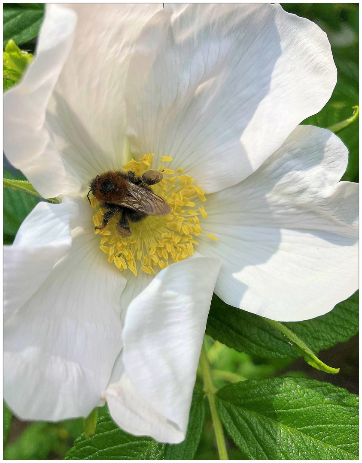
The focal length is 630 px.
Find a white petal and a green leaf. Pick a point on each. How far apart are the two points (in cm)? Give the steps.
White petal: at (65, 334), depth: about 10.0 cm
Green leaf: at (270, 336), depth: about 11.8 cm
Difference in the image plane: about 3.5 cm
Depth difference = 11.8 - 10.0 = 1.8 cm
Distance = sqrt(difference in the image plane^2 + depth difference^2) = sqrt(3.5^2 + 1.8^2) = 3.9 cm
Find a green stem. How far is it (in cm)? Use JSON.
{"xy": [212, 404], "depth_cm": 12.0}
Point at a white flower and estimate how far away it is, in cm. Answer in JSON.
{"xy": [231, 166], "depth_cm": 11.1}
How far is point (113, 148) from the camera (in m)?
0.11
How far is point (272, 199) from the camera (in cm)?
11.1
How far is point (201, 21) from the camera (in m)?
0.10
